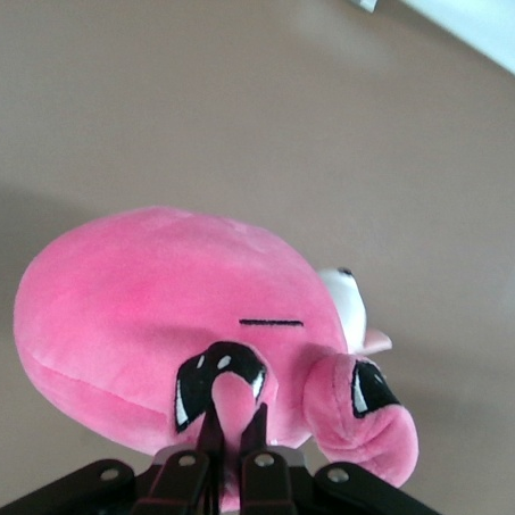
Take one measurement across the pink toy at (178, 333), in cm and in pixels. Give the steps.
True size ≈ 15.0 cm
Edge pixels: (15, 313), (363, 357)
Apparent size = sqrt((363 - 15)^2 + (357 - 313)^2) = 351 px
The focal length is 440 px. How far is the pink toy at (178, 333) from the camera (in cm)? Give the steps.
Depth = focal length * true size / apparent size = 440 * 15.0 / 351 = 18.8 cm
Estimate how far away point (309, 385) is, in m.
0.184
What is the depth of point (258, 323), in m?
0.189
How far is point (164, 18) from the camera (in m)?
0.496
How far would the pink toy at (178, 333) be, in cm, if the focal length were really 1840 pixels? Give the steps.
Depth = focal length * true size / apparent size = 1840 * 15.0 / 351 = 78.6 cm
